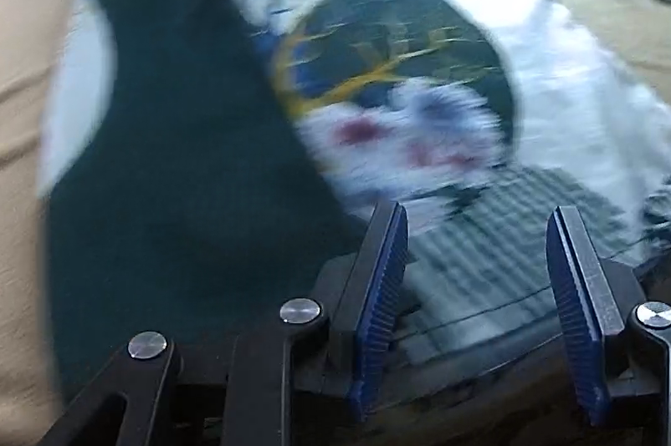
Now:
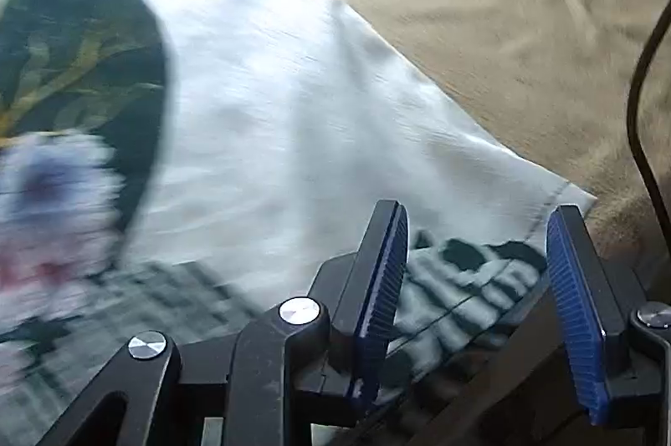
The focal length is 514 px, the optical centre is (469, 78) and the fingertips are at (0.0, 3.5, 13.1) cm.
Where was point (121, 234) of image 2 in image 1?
[507, 147]
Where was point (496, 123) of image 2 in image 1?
out of view
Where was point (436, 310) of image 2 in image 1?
out of view
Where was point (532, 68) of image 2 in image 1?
out of view
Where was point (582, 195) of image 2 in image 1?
out of view
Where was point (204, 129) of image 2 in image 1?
[540, 100]
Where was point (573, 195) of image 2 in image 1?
out of view
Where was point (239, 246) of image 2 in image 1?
[581, 165]
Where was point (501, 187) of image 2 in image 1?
out of view
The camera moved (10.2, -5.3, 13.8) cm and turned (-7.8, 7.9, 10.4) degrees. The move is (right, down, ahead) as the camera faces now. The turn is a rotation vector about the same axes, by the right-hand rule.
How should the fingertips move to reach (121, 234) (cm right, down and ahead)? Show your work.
In image 1: (507, 147)
Lens distortion: too large to triangulate
Estimated depth ~ 13.7 cm
Right of the camera ~ -11.6 cm
Down from the camera ~ 5.2 cm
Offset = (right, down, depth) - fingertips = (-11.6, 5.2, 13.7) - (0.0, 3.5, 13.1) = (-11.6, 1.7, 0.6) cm
Is that point where the fingertips would close? no
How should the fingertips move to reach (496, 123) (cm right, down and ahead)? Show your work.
In image 1: out of view, so can't triangulate
Estimated depth ~ 22.0 cm
Right of the camera = (x - centre x) * depth / focal length = (496 - 469) * 22.0 / 514 = 1.2 cm
Down from the camera = (y - centre y) * depth / focal length = (123 - 78) * 22.0 / 514 = 1.9 cm
Offset = (right, down, depth) - fingertips = (1.2, 1.9, 22.0) - (0.0, 3.5, 13.1) = (1.2, -1.6, 8.9) cm
Is that point where the fingertips would close? no
